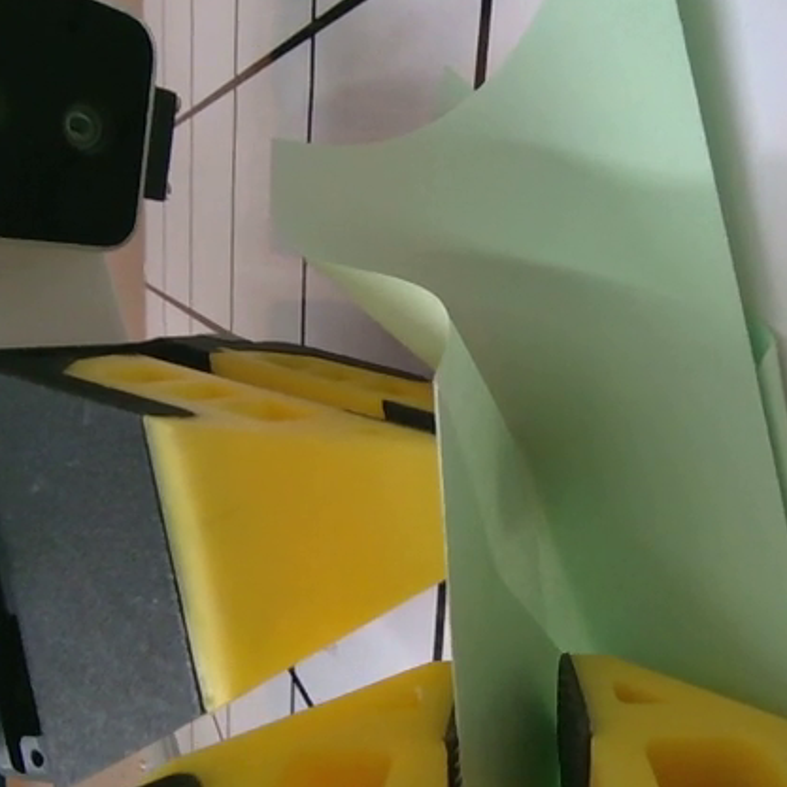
How far in front of the tool tip does the paper located at 614,502 sit along the approach axis, ignoring sideways offset?
Approx. 0.6 inches
How far does the paper located at 614,502 sit to either side of the jaws?
Right: 0.5 inches
Vertically, in the gripper's view, how far is the paper located at 614,502 from the jaws' center line?
Up: 0.8 inches
